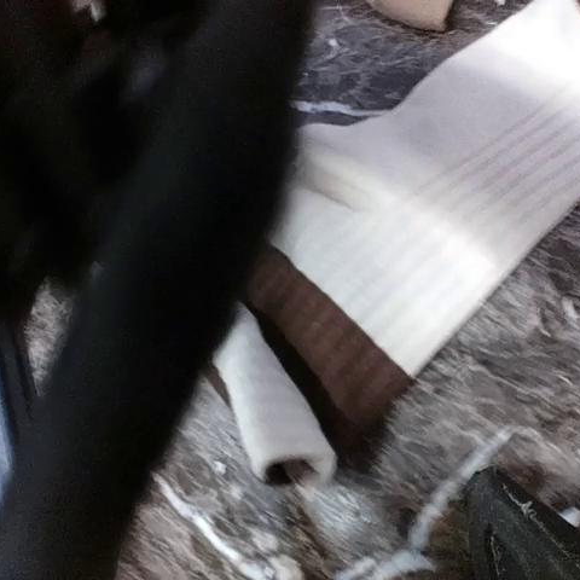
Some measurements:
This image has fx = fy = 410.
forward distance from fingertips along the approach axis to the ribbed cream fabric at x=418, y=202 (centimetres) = 7
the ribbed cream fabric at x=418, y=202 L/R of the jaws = right
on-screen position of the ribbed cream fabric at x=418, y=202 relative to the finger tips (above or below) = above
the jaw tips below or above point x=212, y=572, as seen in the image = above
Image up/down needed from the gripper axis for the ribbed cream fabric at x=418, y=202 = up
